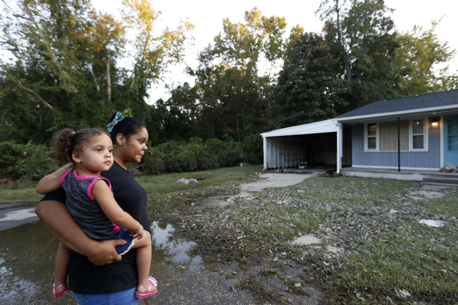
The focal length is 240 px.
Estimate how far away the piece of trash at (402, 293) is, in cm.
242.6
